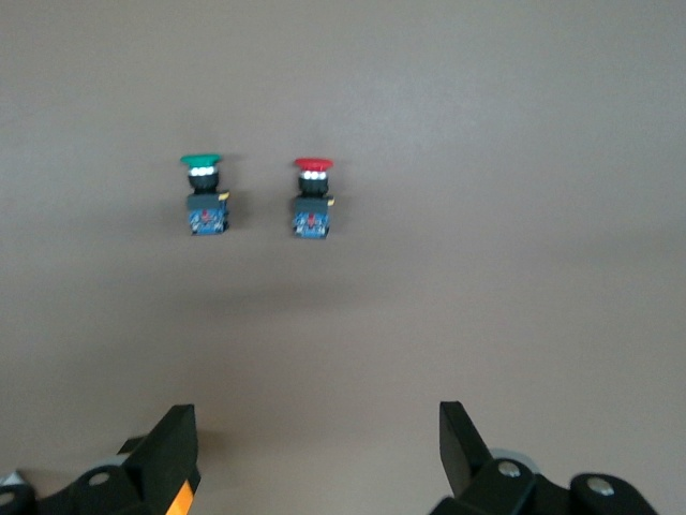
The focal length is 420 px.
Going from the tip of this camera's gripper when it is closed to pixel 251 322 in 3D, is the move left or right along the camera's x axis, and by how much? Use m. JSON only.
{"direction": "left", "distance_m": 0.096}

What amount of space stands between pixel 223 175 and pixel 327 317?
0.625ft

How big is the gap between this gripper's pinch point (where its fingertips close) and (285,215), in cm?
30.4

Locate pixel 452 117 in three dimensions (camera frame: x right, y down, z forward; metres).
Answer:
(0.110, -0.145, 0.423)

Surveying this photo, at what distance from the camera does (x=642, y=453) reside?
20.67 inches

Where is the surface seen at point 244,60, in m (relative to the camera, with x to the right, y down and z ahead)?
(-0.099, -0.195, 0.405)

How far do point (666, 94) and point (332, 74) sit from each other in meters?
0.343

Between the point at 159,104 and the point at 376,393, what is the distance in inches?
15.55

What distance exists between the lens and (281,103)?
0.416 meters

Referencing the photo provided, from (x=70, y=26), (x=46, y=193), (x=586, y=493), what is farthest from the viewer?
(x=46, y=193)

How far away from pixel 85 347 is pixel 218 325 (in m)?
0.156

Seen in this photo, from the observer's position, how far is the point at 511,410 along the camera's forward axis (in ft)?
1.659

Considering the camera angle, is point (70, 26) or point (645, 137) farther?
point (645, 137)

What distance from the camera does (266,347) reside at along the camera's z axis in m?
0.478

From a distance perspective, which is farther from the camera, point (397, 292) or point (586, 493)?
point (397, 292)

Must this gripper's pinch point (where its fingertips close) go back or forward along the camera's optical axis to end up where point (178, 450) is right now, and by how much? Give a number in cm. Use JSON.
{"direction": "back", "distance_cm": 3.0}

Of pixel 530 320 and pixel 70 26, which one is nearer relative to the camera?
pixel 70 26

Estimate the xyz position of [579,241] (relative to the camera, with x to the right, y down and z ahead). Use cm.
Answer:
(26.0, -1.9, 45.8)

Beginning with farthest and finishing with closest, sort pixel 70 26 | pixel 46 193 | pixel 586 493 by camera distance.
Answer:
pixel 46 193 → pixel 70 26 → pixel 586 493

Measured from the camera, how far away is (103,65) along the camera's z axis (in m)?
0.403

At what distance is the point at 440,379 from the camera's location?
49.3 cm

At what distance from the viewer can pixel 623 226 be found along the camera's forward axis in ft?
1.491

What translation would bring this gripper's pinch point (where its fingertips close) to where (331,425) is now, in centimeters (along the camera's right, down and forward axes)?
(-0.6, 14.3, 34.0)

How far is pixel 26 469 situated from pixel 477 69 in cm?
69.7

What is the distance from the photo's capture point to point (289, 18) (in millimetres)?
397

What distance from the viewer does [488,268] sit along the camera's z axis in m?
0.462

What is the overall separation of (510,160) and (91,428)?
0.575 metres
